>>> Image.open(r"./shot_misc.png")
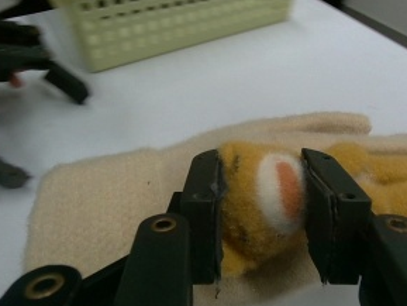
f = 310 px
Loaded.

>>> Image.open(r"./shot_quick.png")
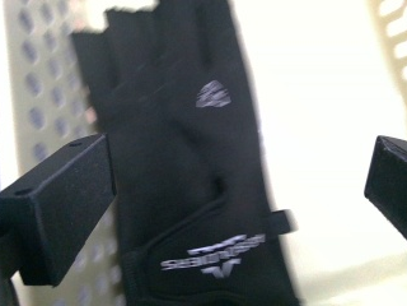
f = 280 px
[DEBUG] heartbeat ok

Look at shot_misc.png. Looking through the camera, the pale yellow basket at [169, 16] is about 32.5cm away.
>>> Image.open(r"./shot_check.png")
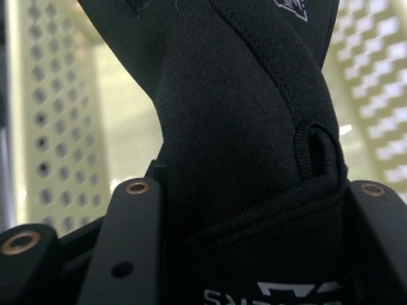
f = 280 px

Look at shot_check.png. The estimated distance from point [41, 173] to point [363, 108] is 20.1cm.
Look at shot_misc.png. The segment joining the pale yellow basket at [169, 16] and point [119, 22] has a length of 5.3cm.
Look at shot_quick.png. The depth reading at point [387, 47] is 17.0cm.
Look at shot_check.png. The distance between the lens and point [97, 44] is 24.0cm.
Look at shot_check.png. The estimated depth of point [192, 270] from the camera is 7.5cm.
